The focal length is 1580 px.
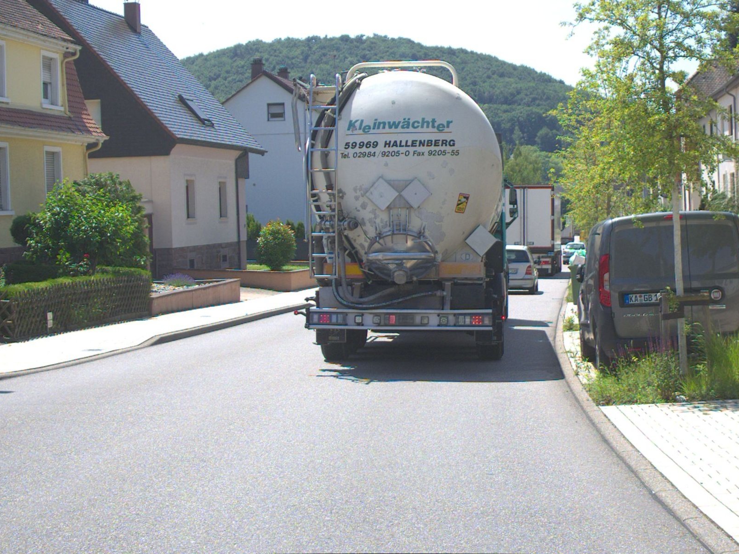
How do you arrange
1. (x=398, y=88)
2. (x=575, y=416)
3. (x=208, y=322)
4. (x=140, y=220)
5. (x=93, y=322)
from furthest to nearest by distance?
(x=140, y=220)
(x=208, y=322)
(x=93, y=322)
(x=398, y=88)
(x=575, y=416)

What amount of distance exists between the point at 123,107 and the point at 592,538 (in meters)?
43.7

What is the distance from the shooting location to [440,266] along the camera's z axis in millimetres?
19158

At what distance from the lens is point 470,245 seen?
64.2ft

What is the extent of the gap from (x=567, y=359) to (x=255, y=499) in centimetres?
1275

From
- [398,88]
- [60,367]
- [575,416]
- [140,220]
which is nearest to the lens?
[575,416]

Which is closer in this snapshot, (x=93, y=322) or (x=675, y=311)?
(x=675, y=311)

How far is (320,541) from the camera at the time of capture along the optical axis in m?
8.45

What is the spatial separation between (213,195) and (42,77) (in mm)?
15462

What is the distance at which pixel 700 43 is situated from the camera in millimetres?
15960

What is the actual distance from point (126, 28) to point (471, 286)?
38.9 meters

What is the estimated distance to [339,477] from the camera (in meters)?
10.8

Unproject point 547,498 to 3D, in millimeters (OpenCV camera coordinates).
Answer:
(1115, 1382, 9923)

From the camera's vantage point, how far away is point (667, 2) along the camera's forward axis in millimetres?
16143

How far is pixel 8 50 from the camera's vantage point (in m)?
37.2

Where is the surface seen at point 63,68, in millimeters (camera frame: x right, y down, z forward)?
(-7855, -5333, 40770)

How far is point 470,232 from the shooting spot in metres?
19.4

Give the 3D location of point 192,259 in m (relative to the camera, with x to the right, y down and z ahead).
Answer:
(-5.72, -0.56, 51.20)

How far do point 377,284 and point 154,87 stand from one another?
33.2 m

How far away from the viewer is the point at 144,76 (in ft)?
170

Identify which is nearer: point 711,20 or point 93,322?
point 711,20

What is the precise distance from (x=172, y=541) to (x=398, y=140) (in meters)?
11.1

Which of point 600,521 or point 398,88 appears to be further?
point 398,88
